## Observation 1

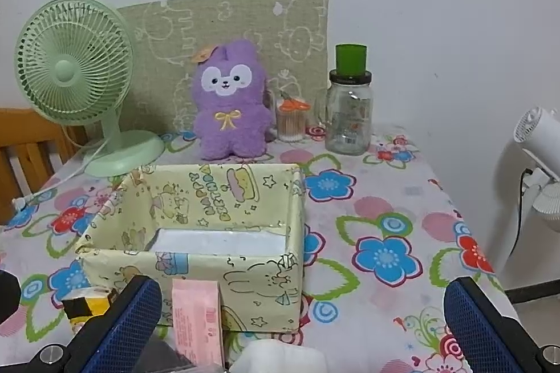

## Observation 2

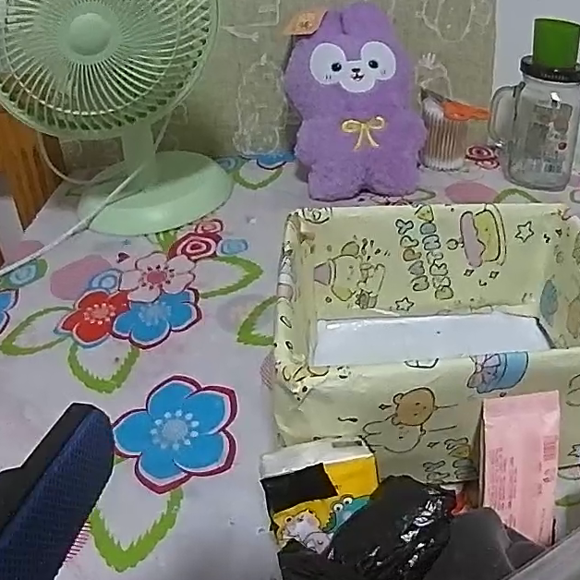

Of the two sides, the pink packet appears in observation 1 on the left.
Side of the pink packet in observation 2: right.
